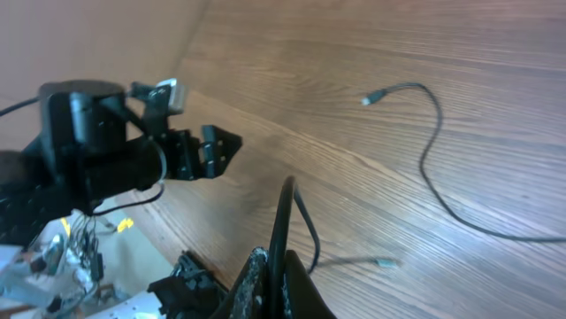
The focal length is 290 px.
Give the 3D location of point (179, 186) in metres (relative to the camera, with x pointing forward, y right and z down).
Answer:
(0.785, -0.277, 0.077)

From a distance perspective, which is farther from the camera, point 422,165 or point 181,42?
point 181,42

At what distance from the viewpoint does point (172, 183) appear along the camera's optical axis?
31.63 inches

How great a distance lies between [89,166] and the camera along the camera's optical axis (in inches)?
11.26

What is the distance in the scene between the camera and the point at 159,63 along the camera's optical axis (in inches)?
35.07

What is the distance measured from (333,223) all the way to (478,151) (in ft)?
0.85

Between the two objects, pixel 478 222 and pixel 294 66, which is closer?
pixel 478 222

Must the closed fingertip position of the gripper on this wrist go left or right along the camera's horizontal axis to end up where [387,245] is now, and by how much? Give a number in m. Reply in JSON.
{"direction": "right", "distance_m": 0.176}

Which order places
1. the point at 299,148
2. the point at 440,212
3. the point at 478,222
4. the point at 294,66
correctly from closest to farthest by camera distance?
the point at 478,222, the point at 440,212, the point at 299,148, the point at 294,66

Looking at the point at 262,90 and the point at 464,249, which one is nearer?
the point at 464,249

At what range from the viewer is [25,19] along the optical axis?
2.089 ft

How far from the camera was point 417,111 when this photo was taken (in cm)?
49.5

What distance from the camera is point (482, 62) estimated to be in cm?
46.0

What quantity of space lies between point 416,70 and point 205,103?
0.55 metres

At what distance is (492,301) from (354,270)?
0.624ft

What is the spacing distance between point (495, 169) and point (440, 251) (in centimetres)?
14.4

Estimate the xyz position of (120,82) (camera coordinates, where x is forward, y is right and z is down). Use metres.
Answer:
(0.829, -0.464, -0.219)

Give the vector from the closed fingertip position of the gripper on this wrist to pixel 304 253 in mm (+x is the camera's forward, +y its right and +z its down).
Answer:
(446, 46, 145)

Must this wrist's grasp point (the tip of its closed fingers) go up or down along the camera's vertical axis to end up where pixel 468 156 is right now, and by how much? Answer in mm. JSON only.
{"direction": "up", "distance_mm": 38}

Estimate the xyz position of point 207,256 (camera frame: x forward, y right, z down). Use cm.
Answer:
(66.9, -17.0, 22.9)

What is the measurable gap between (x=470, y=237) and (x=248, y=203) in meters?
0.41

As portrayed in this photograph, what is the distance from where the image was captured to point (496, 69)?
0.45 metres

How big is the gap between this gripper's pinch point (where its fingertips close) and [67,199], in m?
0.27

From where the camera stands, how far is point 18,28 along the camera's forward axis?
63.4 cm

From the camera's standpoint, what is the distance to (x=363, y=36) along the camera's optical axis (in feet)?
1.94

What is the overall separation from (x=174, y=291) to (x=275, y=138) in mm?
358

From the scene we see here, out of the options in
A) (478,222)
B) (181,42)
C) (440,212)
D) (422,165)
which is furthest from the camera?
(181,42)
